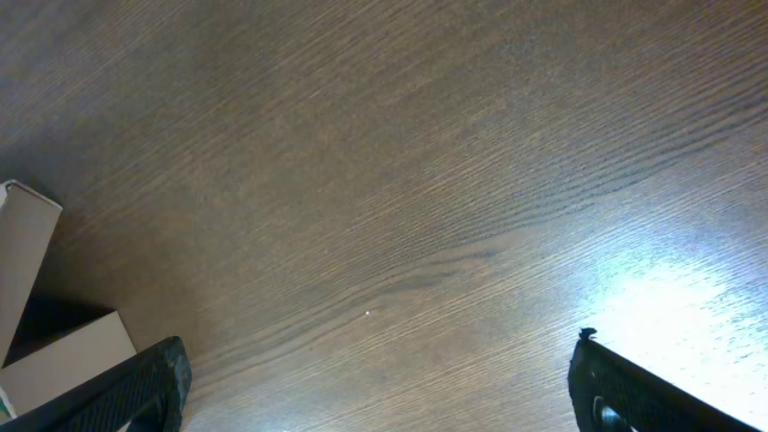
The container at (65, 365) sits 330 mm from the gripper's fingertips.
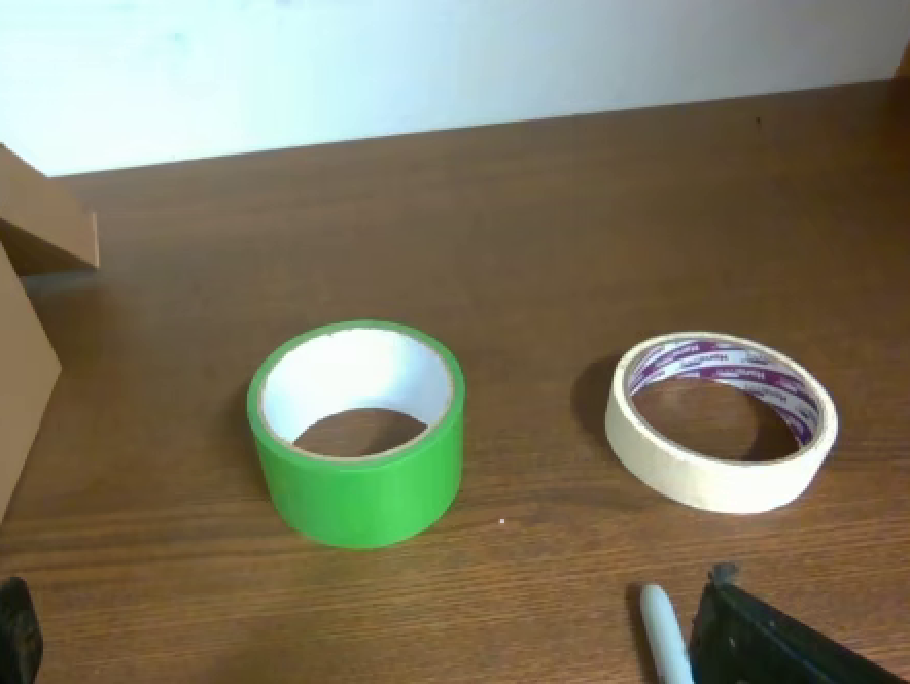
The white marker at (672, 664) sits 180 mm from the gripper's fingertips.
